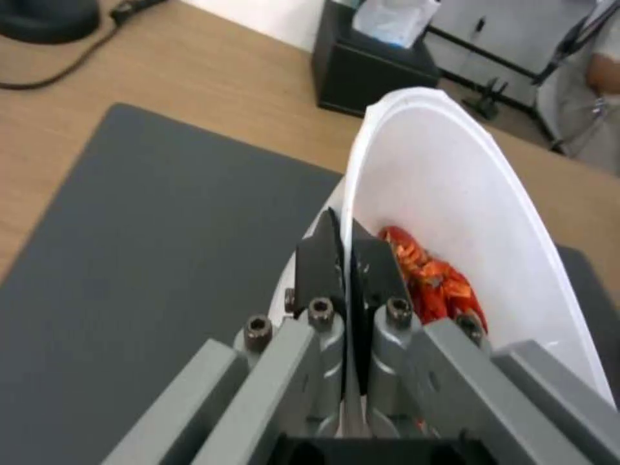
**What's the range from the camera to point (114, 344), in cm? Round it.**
27

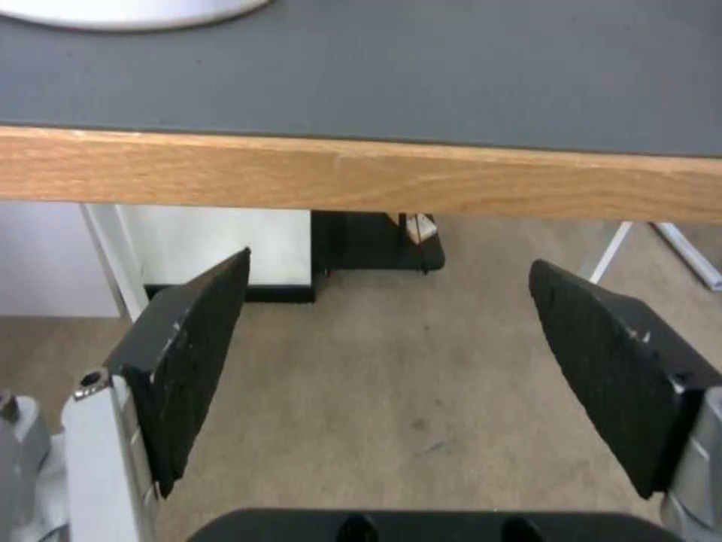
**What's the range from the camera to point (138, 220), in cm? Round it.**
95

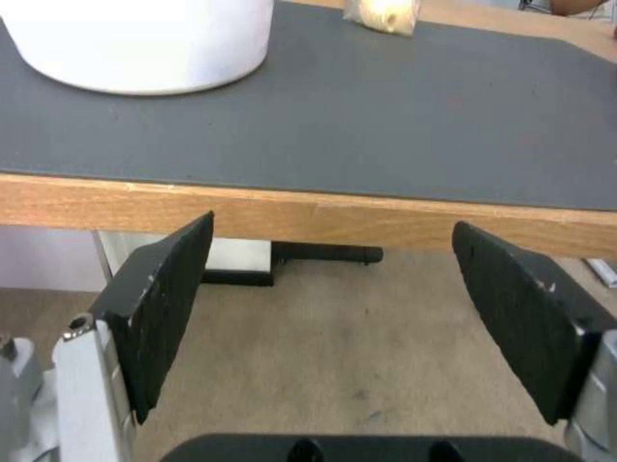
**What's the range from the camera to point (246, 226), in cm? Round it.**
17

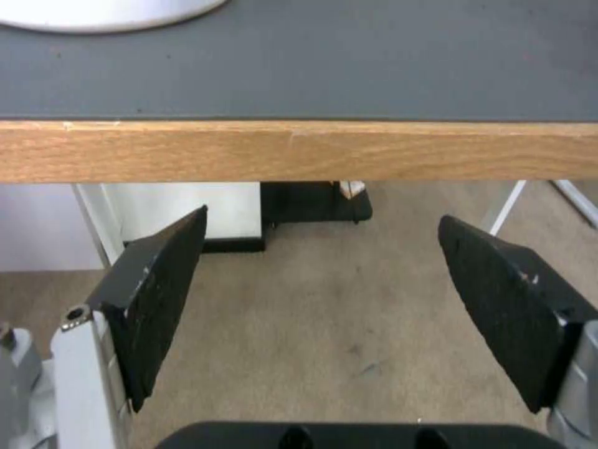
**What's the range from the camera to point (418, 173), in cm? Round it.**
15

